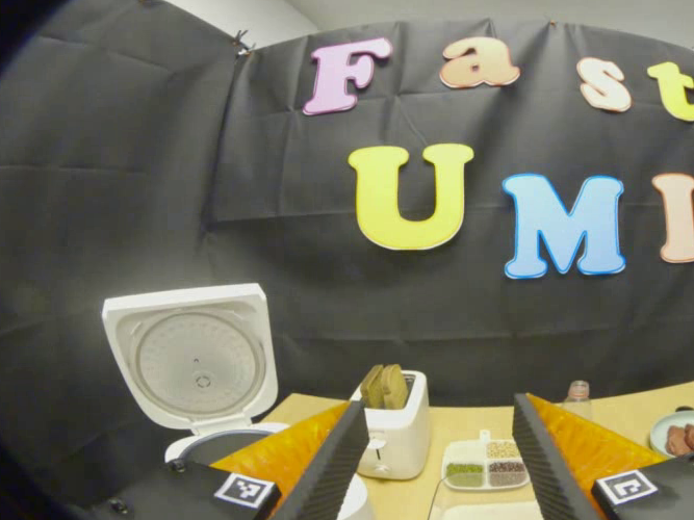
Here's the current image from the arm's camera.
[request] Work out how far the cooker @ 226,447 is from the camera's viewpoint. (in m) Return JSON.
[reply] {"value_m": 0.446}
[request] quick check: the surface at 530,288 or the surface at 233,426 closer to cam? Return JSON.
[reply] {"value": "surface at 233,426"}
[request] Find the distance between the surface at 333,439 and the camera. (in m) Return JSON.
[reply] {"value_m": 0.110}
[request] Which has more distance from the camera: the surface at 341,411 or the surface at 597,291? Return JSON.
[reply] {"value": "surface at 597,291"}
